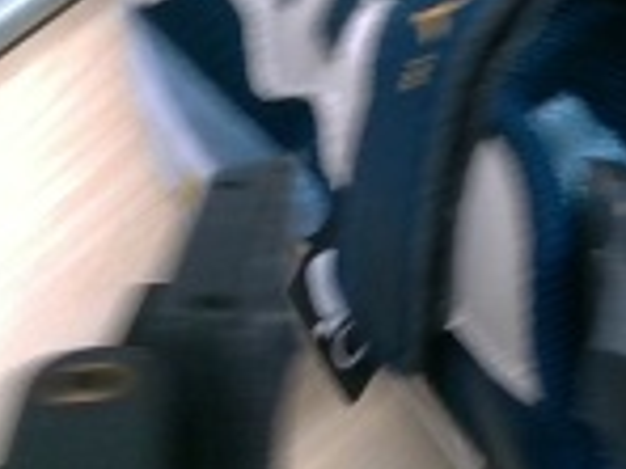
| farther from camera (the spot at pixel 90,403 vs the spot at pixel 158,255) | the spot at pixel 158,255 |
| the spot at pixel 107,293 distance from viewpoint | 19.1 centimeters |
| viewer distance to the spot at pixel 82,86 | 20.5 centimeters |
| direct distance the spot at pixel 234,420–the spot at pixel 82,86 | 14.4 centimeters |
